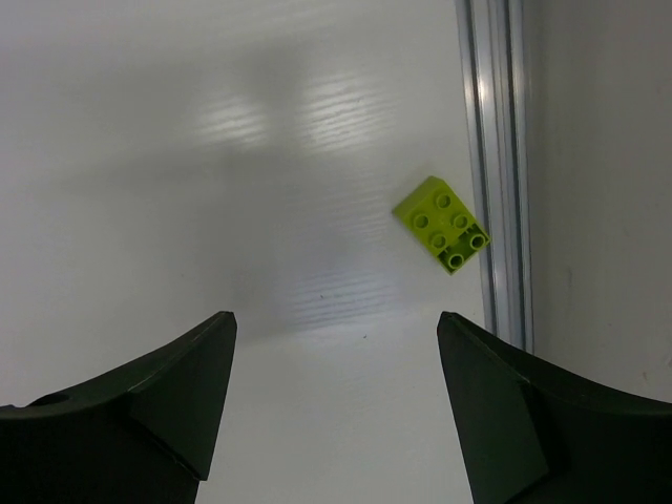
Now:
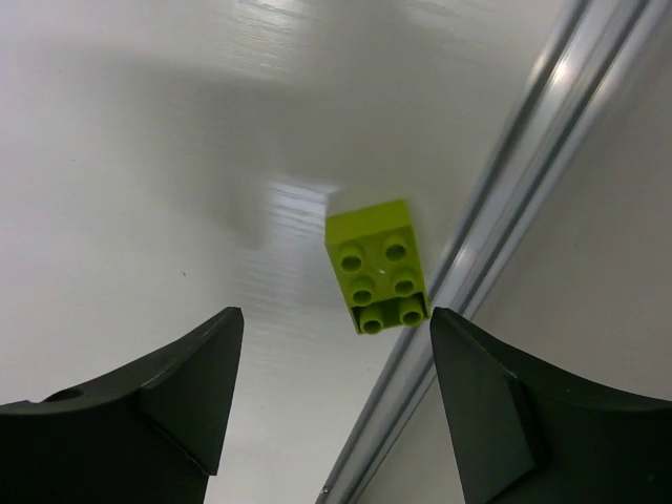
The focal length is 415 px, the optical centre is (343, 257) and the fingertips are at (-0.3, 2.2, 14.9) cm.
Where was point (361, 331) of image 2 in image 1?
[451, 269]
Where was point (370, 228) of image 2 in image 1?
[421, 198]
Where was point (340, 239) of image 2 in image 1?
[408, 214]
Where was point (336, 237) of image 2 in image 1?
[405, 214]
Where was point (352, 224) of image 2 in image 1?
[409, 203]
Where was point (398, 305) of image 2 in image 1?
[465, 236]
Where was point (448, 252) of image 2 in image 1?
[479, 179]
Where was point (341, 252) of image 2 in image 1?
[413, 218]
